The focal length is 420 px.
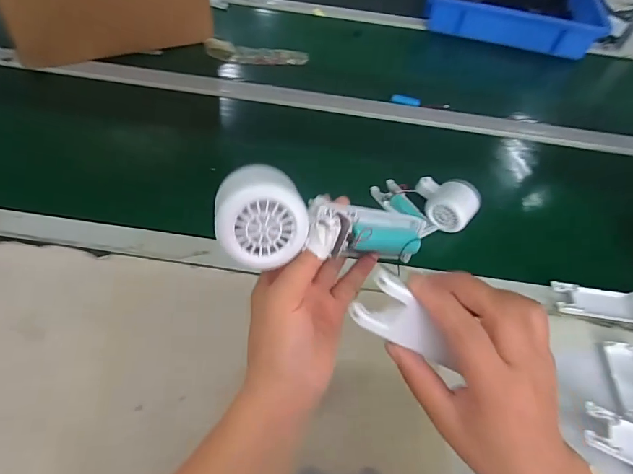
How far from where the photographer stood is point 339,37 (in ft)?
3.143

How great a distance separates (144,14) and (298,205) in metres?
0.663

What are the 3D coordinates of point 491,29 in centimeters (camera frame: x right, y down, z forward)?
(37.4, -44.6, 87.8)

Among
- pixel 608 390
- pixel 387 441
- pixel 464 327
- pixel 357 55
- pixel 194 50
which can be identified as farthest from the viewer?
pixel 357 55

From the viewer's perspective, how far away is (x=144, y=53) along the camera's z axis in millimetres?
769

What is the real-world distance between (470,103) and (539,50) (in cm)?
18.9

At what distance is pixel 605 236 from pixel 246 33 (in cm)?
80.8

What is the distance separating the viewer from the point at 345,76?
3.326 feet

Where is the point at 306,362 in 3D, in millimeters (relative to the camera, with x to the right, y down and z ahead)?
(-7, 82, 278)

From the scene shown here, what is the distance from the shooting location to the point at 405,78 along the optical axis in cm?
101.3

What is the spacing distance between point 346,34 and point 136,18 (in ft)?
1.510

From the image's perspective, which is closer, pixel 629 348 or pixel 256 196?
pixel 256 196

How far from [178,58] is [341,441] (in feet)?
2.398

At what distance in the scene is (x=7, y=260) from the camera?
0.491 m

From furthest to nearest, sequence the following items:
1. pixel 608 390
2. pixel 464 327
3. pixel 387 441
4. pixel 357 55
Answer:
pixel 357 55 → pixel 608 390 → pixel 387 441 → pixel 464 327

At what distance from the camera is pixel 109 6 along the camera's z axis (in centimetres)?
68.8

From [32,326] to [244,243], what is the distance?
1.136 feet

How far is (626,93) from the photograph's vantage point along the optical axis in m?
0.982

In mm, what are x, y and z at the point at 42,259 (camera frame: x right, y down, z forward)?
(-326, 26, 495)

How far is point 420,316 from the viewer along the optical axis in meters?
0.254

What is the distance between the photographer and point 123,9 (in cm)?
70.2

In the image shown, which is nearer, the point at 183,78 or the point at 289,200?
the point at 289,200

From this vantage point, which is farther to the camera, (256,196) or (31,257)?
(31,257)
